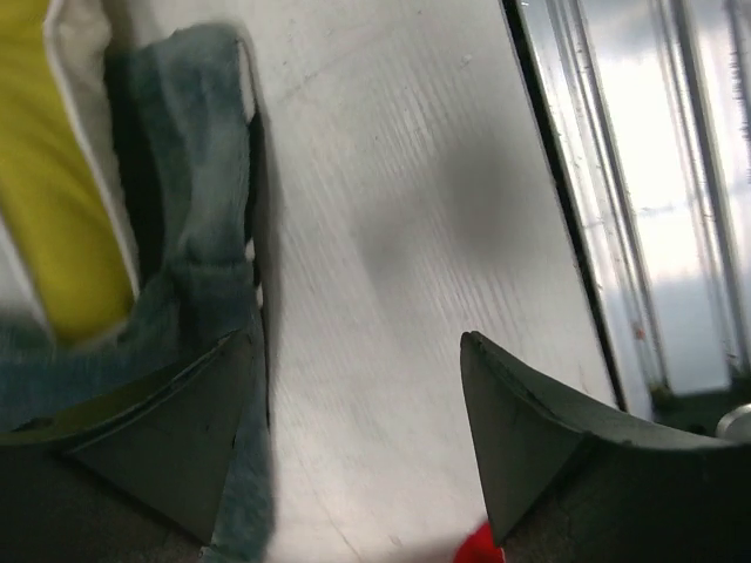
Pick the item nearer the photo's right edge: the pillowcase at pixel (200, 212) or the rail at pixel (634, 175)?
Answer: the rail
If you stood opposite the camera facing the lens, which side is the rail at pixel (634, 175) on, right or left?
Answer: left
